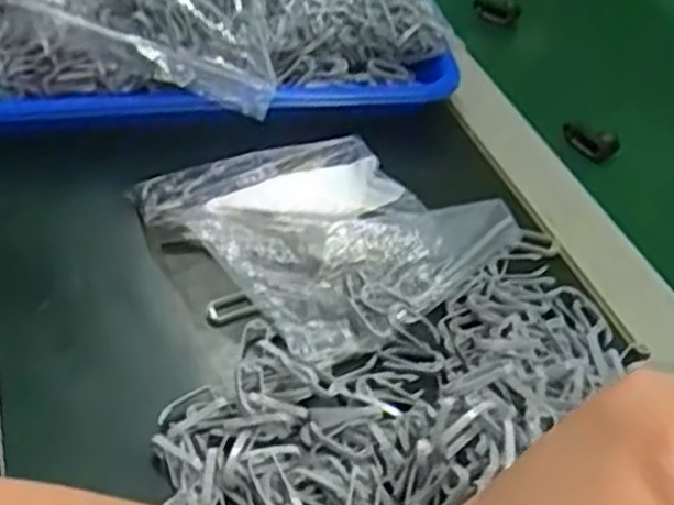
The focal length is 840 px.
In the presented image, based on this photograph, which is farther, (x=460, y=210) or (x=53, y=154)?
(x=53, y=154)

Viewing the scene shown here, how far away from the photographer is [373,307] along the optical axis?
1.331 ft

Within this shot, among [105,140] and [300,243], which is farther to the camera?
[105,140]

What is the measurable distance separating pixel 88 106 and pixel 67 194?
5.4 centimetres

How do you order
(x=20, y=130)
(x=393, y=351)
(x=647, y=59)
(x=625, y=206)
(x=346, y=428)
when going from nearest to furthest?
(x=346, y=428) < (x=393, y=351) < (x=20, y=130) < (x=647, y=59) < (x=625, y=206)

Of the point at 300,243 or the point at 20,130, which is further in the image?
the point at 20,130

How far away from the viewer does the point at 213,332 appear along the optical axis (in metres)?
0.420

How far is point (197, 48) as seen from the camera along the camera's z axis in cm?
48.6

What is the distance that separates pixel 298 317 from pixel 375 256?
0.049 metres

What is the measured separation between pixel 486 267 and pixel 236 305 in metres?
0.131

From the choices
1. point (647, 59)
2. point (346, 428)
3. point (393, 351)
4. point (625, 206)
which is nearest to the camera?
point (346, 428)

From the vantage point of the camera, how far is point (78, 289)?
43.1cm

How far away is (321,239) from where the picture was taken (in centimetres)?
42.2

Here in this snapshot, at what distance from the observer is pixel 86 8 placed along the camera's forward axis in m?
0.492

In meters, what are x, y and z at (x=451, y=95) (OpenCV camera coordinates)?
(0.072, -0.099, 0.528)

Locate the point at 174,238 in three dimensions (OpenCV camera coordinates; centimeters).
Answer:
(-8.9, -0.8, 46.1)

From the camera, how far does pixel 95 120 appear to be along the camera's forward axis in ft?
1.648

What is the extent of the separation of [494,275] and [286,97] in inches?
6.55

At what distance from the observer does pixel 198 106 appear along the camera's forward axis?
0.495m

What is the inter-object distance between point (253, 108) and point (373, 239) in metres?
0.123

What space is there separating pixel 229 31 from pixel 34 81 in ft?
0.402

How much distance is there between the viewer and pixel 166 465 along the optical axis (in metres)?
0.362

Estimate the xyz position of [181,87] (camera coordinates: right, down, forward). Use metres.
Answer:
(-0.089, -0.094, 0.482)
